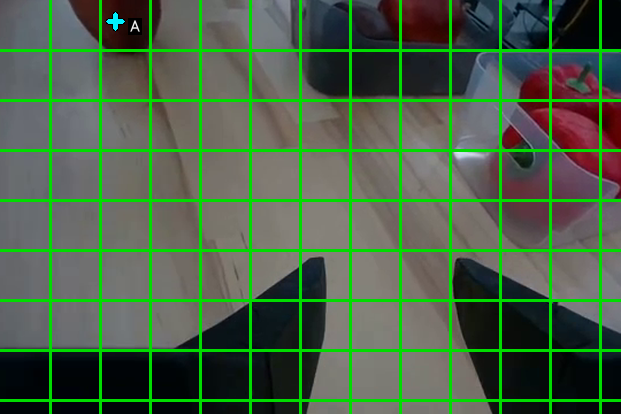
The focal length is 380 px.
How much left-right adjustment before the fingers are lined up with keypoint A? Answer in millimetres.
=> left: 203mm
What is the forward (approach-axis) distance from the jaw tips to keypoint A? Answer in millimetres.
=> approx. 228mm
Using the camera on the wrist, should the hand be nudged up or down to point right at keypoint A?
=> up
